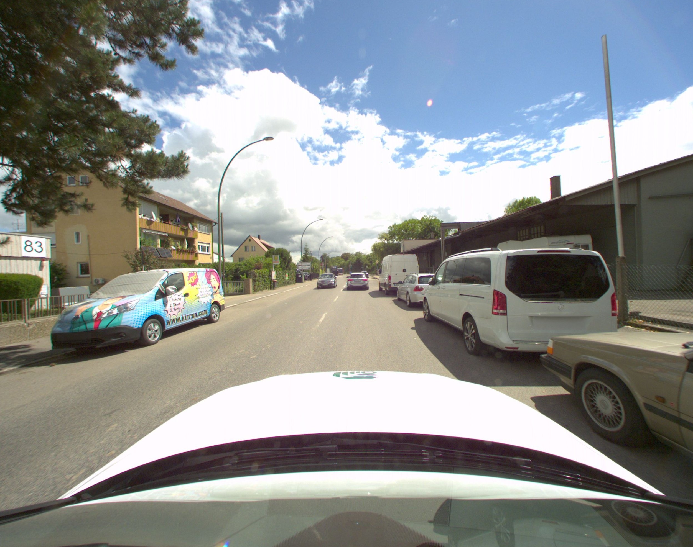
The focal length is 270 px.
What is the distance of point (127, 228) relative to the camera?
81.1 ft

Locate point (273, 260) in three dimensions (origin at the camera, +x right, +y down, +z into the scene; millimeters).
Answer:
(-7299, -1322, 27193)

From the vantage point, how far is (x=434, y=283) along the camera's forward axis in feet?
24.3

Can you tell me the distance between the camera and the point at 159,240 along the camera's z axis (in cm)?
2935

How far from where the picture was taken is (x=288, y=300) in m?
15.5

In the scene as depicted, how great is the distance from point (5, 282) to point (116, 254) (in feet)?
36.6

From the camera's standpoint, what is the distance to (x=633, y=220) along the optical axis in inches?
470

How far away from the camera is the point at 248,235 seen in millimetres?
67739

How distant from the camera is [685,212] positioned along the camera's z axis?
11505mm

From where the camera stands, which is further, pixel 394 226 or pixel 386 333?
pixel 394 226

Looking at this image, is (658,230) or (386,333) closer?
(386,333)

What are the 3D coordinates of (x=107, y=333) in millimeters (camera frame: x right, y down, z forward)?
(-4953, 1230, 5701)

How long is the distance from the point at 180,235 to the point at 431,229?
52.5 meters

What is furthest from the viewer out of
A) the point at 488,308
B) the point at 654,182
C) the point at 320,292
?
the point at 320,292

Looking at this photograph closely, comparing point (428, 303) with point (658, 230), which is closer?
point (428, 303)

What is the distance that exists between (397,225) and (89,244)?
6136 centimetres

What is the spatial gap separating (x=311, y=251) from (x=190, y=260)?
1262 inches

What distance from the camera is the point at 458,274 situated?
564cm

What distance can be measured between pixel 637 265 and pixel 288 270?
3055 cm

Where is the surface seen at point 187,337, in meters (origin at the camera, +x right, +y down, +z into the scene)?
(-3.96, 1.58, 6.80)

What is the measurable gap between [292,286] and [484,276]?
28.9 metres

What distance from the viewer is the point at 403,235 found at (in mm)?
70660

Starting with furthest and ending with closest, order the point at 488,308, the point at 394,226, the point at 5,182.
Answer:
the point at 394,226 → the point at 5,182 → the point at 488,308
